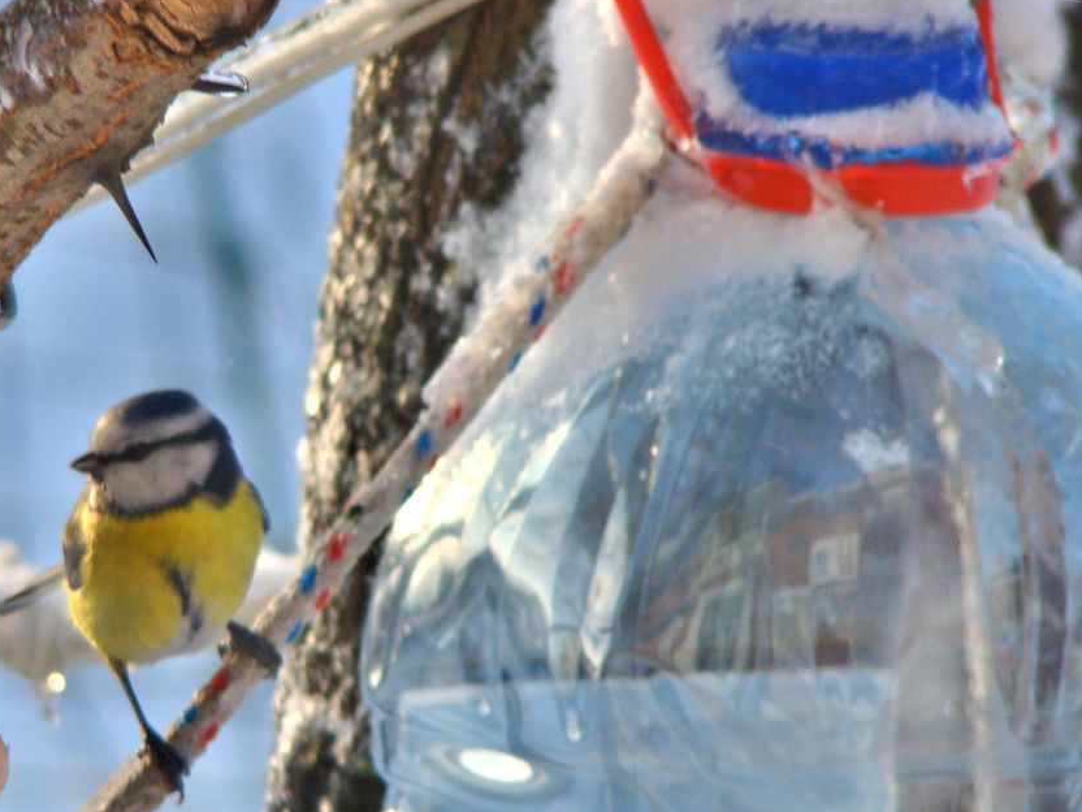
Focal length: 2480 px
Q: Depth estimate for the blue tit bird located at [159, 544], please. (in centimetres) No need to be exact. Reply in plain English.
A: Along the camera's viewing axis, the blue tit bird located at [159, 544] is 63 centimetres out.
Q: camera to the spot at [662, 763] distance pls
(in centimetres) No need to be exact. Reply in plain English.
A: The estimated depth of the spot at [662, 763] from the camera is 58 centimetres.
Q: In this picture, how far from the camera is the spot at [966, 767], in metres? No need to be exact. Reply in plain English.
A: From the viewpoint of this photo, the spot at [966, 767] is 0.57 metres away.
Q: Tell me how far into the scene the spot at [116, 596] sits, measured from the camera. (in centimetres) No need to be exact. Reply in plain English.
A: From the viewpoint of this photo, the spot at [116, 596] is 63 centimetres away.
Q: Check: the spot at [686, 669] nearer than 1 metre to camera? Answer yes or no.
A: Yes
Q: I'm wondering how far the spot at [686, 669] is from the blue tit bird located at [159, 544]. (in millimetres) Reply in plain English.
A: The distance from the blue tit bird located at [159, 544] to the spot at [686, 669] is 140 millimetres.
